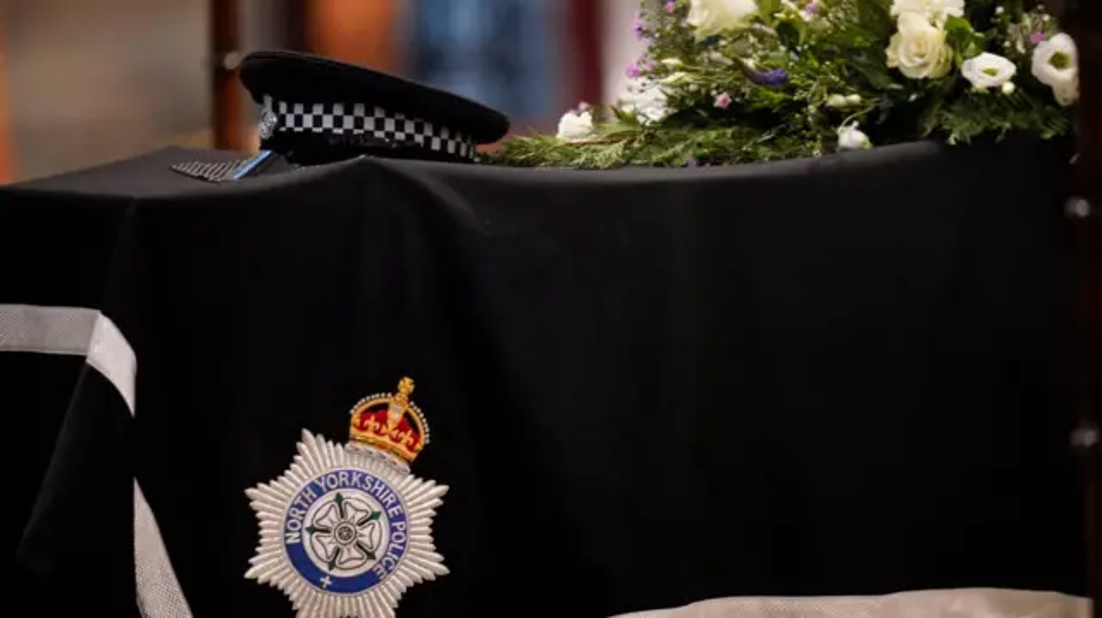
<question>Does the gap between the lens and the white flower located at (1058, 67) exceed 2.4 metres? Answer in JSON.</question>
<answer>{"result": false}</answer>
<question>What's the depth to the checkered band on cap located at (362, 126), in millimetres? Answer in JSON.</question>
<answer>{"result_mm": 1647}</answer>
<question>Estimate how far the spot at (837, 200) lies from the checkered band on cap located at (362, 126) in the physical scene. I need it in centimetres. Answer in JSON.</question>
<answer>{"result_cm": 44.2}</answer>
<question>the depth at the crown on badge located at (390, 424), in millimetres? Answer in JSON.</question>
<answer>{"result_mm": 1492}</answer>
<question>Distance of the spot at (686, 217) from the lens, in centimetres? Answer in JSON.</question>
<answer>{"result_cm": 151.2}</answer>
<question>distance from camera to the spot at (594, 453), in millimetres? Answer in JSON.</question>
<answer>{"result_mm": 1513}</answer>
